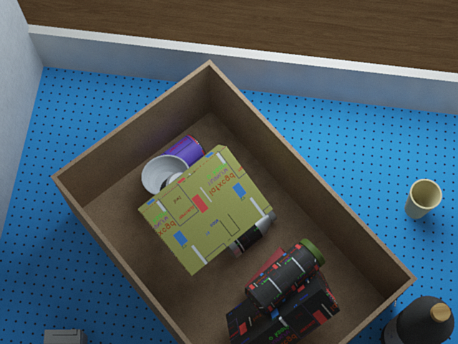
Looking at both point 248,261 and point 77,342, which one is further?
point 248,261

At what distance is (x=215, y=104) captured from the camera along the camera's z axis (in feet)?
5.51

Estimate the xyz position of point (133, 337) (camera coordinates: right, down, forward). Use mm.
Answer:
(-198, 344, 1556)

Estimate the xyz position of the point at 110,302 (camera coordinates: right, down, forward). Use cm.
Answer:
(-25.0, 27.6, 158.2)

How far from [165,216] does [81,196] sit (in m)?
0.27

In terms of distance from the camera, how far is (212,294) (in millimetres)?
1586

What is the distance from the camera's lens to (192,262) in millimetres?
1440

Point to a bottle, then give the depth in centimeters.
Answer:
(251,236), 158.4 centimeters

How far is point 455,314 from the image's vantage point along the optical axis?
5.167 feet

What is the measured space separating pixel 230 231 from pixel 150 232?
252mm

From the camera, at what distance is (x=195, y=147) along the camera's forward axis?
1639 millimetres

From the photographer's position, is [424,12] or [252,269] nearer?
[252,269]

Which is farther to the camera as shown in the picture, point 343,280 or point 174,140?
point 174,140

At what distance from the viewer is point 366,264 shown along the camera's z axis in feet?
5.05

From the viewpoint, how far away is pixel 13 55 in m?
1.57

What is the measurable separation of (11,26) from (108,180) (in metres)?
0.38

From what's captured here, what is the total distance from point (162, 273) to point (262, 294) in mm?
308

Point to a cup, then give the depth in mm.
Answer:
(423,197), 1641 mm

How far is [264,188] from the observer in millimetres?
1673
